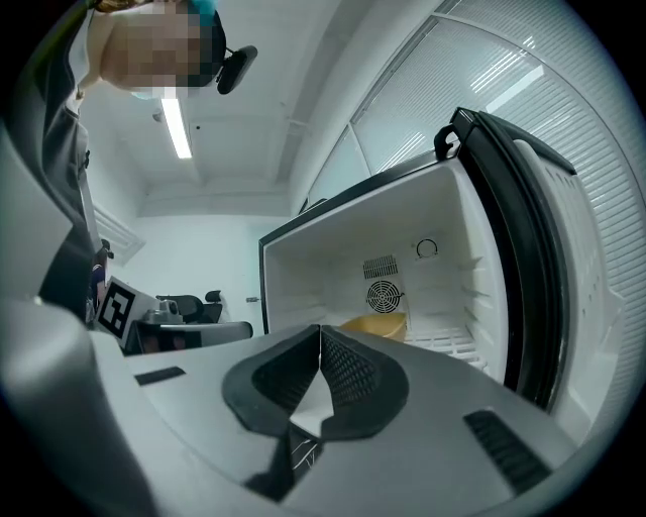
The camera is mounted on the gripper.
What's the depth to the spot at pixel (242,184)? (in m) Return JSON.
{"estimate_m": 2.60}
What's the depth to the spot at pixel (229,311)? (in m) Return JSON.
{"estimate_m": 2.01}
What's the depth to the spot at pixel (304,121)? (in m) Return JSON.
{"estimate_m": 1.80}
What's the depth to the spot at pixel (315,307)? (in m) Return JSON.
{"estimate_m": 0.42}
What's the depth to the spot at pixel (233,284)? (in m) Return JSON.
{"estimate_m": 2.14}
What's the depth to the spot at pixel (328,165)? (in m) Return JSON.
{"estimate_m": 1.46}
